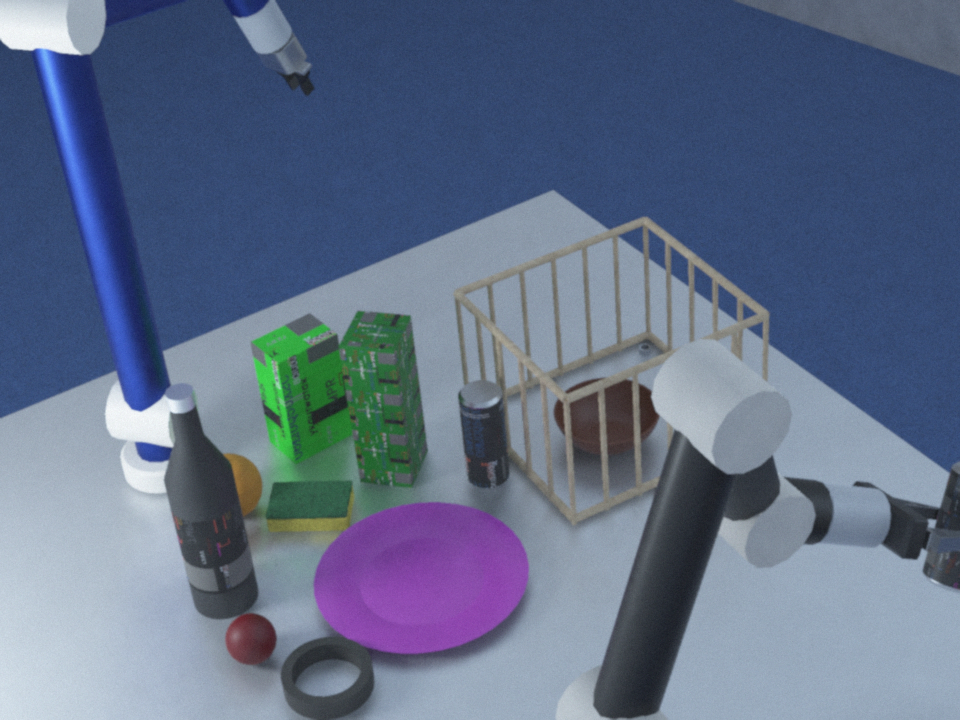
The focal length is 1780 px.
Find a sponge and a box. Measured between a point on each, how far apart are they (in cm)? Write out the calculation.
Sponge: pixel (310, 506), depth ≈ 214.2 cm
Box: pixel (384, 398), depth ≈ 211.6 cm
Difference across the image ≈ 15.9 cm
Depth difference = 214.2 - 211.6 = 2.6 cm
Straight-line distance = √(difference across the image² + depth difference²) = √(15.9² + 2.6²) = 16.1 cm
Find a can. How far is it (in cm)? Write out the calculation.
Pixel: (484, 434)
Opposite edges: (462, 436), (505, 432)
Size in pixels = √((505 - 462)² + (436 - 432)²) = 43 px
Real size ≈ 5.1 cm
Depth = focal length · real size / size in pixels = 1780 · 5.1 / 43 = 211.1 cm
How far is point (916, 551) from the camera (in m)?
1.72
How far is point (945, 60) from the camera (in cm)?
473.7
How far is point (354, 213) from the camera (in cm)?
441.7
